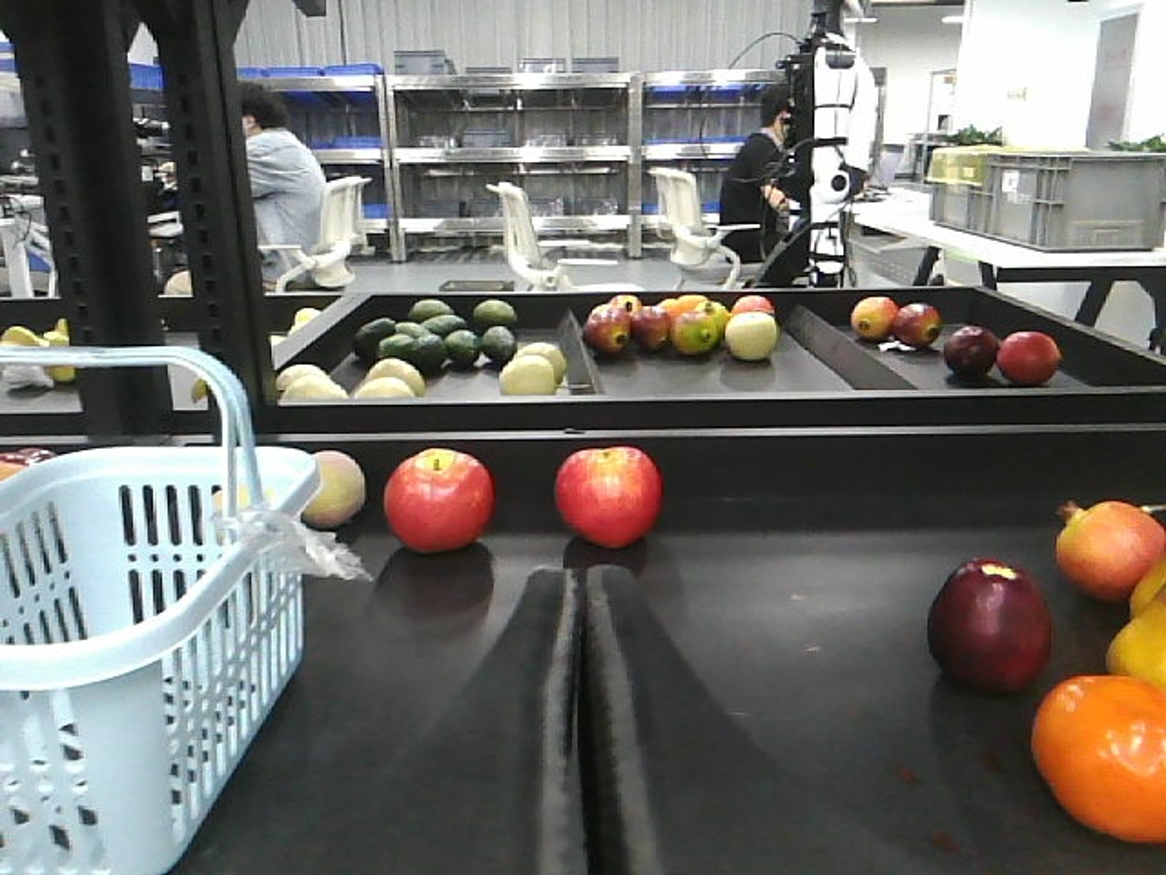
| depth at the basket at (128, 638) | 0.392 m |
| the bright red fruit at (439, 498) breadth | 0.098 m |
